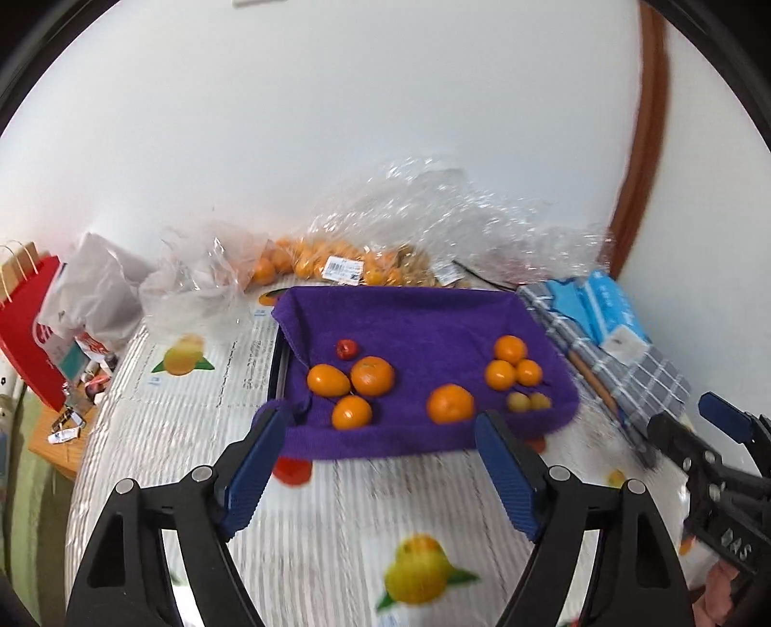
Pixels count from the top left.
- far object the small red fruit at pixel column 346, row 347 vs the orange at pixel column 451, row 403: the small red fruit
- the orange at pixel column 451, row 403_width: 0.05m
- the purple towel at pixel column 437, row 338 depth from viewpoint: 0.37m
